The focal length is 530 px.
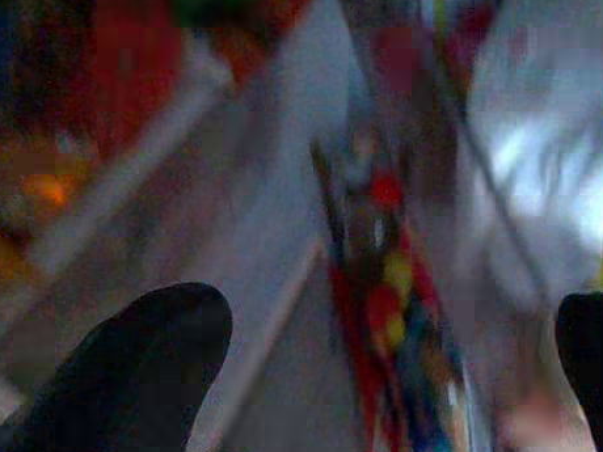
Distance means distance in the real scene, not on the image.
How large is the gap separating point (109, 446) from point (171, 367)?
0.018 m

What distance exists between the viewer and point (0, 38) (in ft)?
1.421

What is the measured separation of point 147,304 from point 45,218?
0.428 metres

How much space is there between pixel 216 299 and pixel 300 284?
2.529ft

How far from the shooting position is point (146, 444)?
0.236 feet

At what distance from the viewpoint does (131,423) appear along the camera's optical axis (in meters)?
0.067

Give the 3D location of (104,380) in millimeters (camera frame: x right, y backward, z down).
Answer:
(-25, -68, 19)

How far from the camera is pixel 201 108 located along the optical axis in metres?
0.711

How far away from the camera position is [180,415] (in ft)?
0.278

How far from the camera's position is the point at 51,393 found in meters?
0.067

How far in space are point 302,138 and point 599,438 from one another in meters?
0.826

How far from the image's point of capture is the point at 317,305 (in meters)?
0.852

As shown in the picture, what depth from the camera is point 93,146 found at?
1.653 ft

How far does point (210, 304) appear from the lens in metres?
0.097

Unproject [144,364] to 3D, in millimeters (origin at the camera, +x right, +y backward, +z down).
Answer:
(-20, -71, 18)

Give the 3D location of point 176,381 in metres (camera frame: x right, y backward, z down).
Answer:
(-0.019, -0.083, 0.024)
